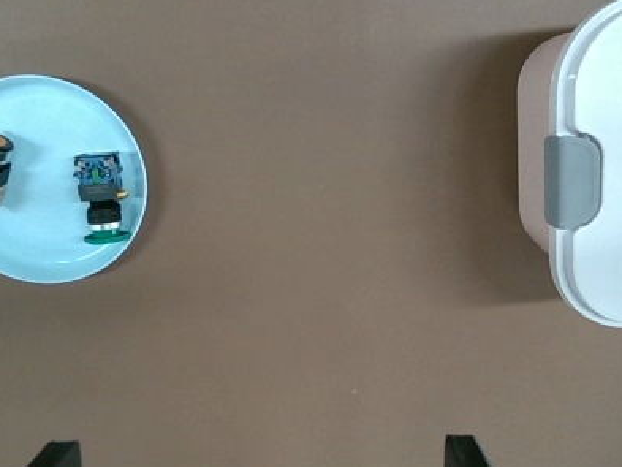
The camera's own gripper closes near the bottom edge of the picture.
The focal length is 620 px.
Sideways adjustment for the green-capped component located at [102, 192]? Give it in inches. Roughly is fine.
left: 6 in
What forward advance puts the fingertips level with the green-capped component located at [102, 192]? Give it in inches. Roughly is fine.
14 in
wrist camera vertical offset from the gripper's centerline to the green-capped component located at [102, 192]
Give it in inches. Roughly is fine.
up: 2 in
